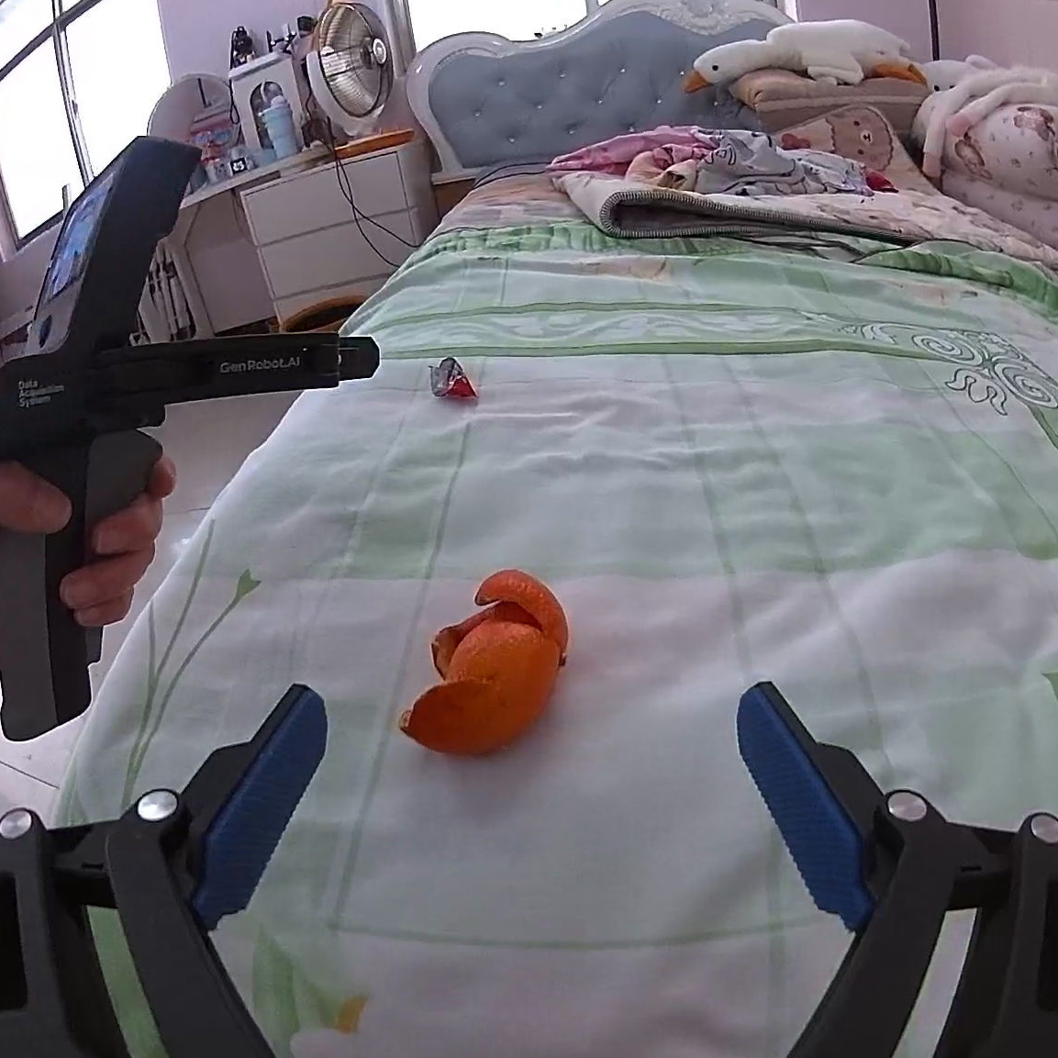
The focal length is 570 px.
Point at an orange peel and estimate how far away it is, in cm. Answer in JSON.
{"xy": [497, 664], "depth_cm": 17.2}
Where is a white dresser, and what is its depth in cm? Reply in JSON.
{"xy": [314, 254], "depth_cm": 161.0}
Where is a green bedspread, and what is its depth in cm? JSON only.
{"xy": [896, 486], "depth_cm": 25.8}
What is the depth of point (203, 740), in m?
0.185
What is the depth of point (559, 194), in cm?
100.9
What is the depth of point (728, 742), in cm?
17.0
